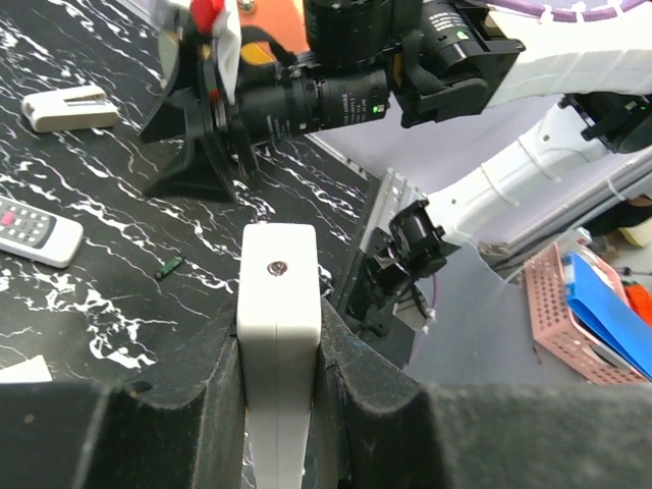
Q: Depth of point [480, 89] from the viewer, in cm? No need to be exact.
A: The camera is 32 cm from point [480, 89].
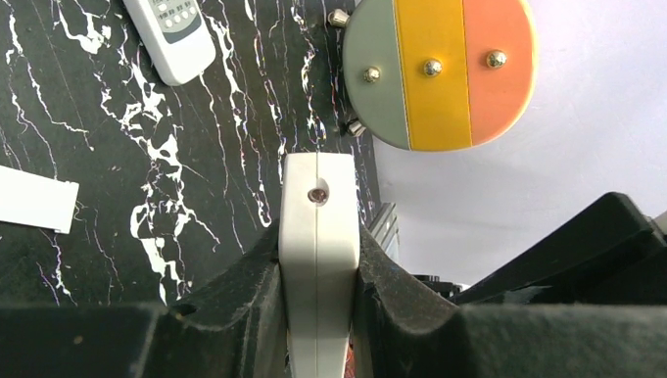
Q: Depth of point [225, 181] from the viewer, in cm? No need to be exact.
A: The camera is 35 cm from point [225, 181].
